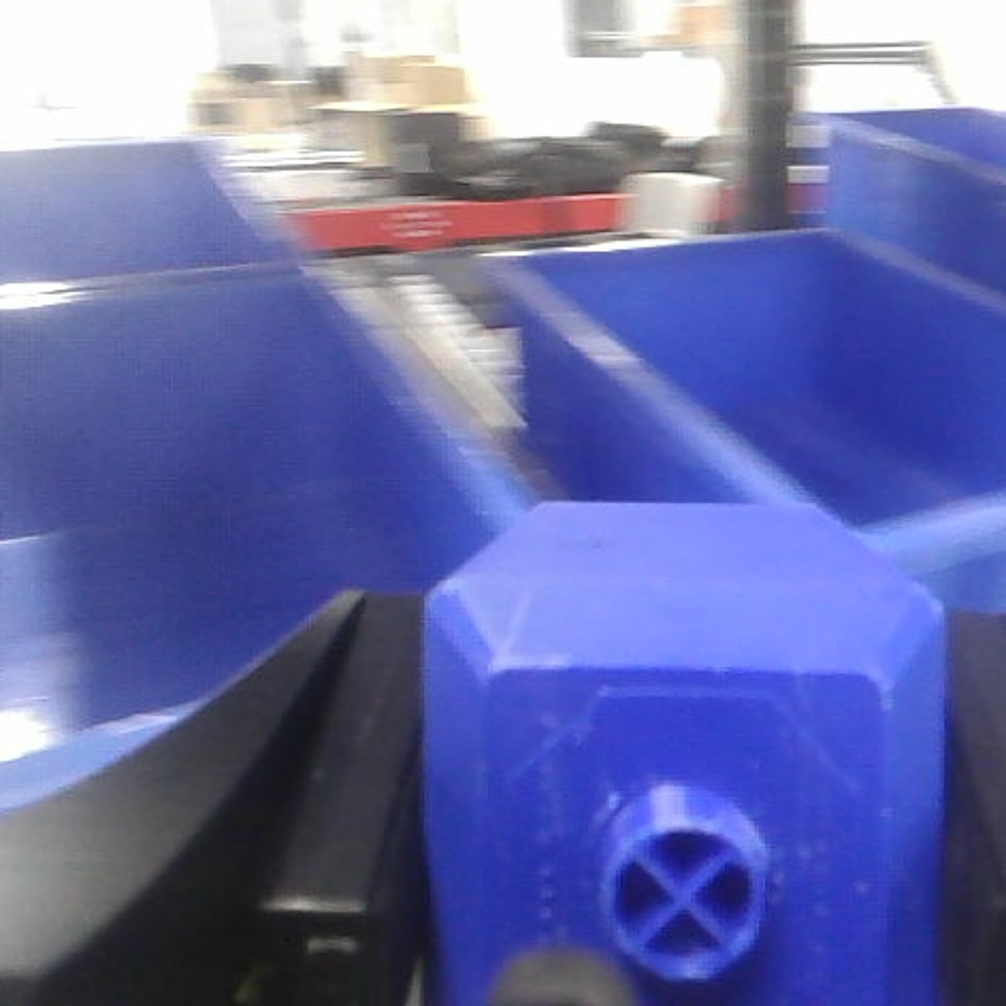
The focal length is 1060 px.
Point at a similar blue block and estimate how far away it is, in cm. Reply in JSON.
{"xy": [685, 698], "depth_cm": 7.9}
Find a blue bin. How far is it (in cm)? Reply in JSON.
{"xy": [964, 457], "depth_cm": 84.0}
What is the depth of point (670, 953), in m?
0.079
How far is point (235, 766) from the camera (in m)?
0.079
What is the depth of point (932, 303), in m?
0.868
